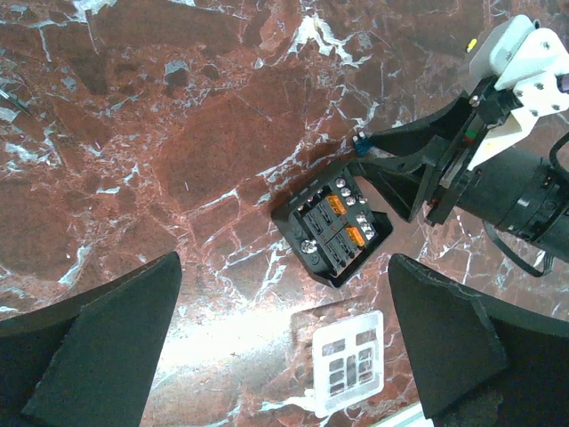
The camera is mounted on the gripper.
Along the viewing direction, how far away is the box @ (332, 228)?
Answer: approx. 306mm
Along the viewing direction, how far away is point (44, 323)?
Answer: approx. 74mm
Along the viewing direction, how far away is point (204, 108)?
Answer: approx. 270mm
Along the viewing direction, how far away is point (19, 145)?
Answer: approx. 215mm
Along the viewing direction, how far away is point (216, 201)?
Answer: approx. 279mm
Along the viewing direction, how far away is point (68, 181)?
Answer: approx. 229mm
